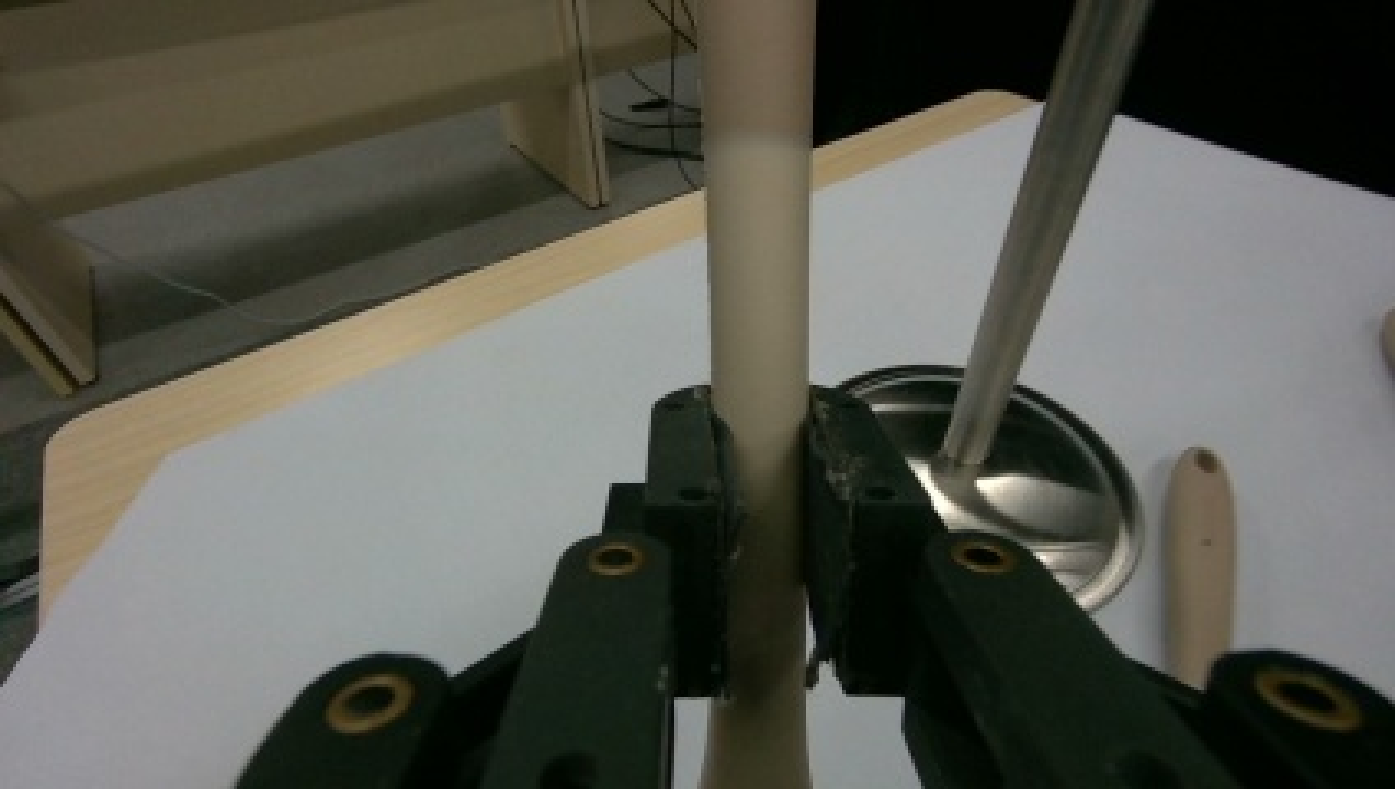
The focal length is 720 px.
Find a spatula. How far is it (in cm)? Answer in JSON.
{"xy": [758, 248], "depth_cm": 8.8}
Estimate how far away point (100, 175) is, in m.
1.20
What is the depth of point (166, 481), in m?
0.33
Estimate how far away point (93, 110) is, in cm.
114.3
